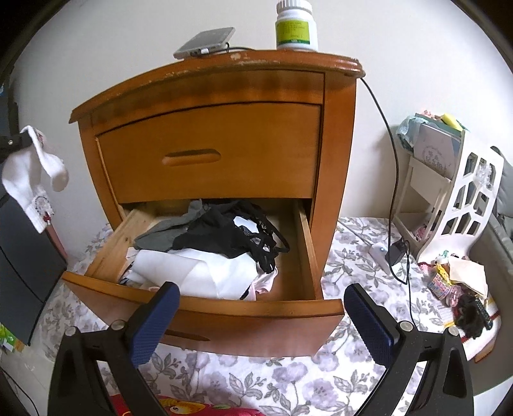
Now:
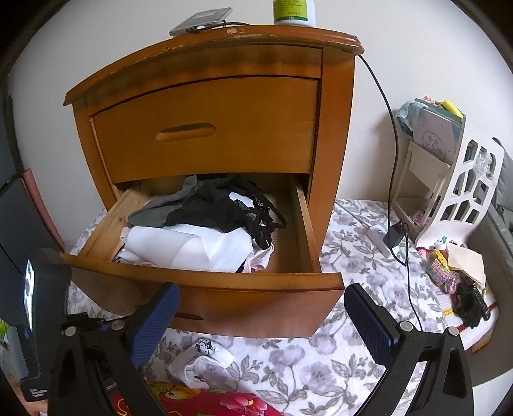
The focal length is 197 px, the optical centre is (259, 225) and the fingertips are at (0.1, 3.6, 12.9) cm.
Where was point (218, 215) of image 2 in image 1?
[224, 240]
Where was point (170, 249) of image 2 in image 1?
[177, 274]
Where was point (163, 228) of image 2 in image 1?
[170, 252]
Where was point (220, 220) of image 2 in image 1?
[225, 246]
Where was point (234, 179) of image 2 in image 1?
[238, 203]
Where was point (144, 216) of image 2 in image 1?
[151, 239]
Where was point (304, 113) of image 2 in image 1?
[307, 139]
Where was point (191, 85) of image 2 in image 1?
[196, 111]
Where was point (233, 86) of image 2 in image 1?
[238, 112]
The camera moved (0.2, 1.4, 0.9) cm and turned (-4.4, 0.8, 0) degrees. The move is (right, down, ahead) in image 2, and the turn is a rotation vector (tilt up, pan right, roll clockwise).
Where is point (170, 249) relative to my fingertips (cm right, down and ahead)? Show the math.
Match in image 1: (177, 274)
Lens distortion: small
With the camera's turn undone = (177, 274) rotated by (4.4, -0.8, 0) degrees = (175, 258)
Shift in y = 258 - 249 = 9 px, too small to triangulate
Depth ≈ 20.9 cm
Right of the camera ≈ -10.2 cm
Down from the camera ≈ 2.8 cm
From the fingertips = (right, down, depth) - fingertips = (-10.2, 2.8, 20.9) - (0.1, 3.6, 12.9) = (-10.3, -0.8, 8.0) cm
If I closed now, would that point be between the fingertips? no
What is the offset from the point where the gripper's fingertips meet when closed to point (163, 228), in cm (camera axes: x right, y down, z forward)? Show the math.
Match in image 1: (170, 252)
Lens distortion: small
With the camera's turn undone = (170, 252) rotated by (4.4, -0.8, 0) degrees = (167, 237)
Shift in y = 237 - 228 = 9 px, too small to triangulate
Depth ≈ 25.7 cm
Right of the camera ≈ -13.7 cm
Down from the camera ≈ 0.4 cm
From the fingertips = (right, down, depth) - fingertips = (-13.7, 0.4, 25.7) - (0.1, 3.6, 12.9) = (-13.8, -3.2, 12.8) cm
If I closed now, would that point be between the fingertips? no
